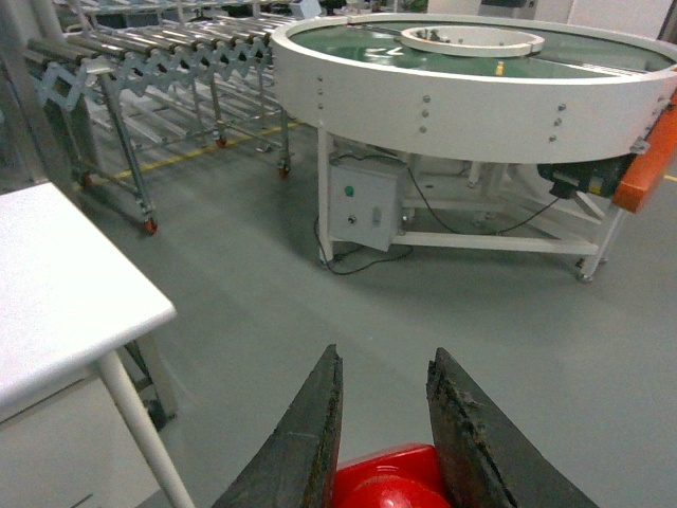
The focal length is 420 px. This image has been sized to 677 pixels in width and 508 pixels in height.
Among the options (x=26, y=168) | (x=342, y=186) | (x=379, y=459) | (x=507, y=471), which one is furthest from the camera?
(x=342, y=186)

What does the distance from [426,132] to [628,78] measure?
2.004ft

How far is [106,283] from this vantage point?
1.809ft

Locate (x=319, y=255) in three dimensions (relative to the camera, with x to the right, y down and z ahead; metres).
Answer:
(-0.114, -0.039, 1.928)

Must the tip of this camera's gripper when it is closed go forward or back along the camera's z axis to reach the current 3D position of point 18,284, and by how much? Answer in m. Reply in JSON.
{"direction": "forward", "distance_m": 0.447}

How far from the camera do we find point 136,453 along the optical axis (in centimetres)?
74.0

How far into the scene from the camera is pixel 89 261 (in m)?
0.59

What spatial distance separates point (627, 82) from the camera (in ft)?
4.04

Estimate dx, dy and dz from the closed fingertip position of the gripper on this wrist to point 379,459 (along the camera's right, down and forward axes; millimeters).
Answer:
(-1, 21, -6)

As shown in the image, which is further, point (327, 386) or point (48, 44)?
point (48, 44)

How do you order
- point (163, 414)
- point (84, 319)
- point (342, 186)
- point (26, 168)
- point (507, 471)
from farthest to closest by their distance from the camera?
1. point (342, 186)
2. point (163, 414)
3. point (26, 168)
4. point (84, 319)
5. point (507, 471)

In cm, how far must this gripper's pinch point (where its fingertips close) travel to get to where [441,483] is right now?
3.8

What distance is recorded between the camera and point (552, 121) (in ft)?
4.08

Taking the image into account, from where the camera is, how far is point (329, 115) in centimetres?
145.3

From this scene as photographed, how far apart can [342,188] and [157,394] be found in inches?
36.63

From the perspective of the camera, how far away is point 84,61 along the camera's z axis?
1.55 m

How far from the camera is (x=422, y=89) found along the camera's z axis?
4.080ft

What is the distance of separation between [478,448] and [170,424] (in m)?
1.37

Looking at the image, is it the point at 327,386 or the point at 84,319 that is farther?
the point at 84,319

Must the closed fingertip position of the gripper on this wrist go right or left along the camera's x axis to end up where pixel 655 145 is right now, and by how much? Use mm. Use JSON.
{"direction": "right", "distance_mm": 1015}

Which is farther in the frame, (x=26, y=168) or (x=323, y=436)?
(x=26, y=168)

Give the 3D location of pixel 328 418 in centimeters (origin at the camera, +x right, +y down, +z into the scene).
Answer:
(-0.3, 2.7, 7.5)

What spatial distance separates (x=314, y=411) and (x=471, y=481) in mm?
29

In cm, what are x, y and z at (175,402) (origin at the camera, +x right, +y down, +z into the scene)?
(-50.0, 40.8, 124.3)

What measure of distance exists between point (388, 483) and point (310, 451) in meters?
0.02

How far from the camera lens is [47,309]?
0.51 m

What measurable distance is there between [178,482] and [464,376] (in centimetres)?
86.5
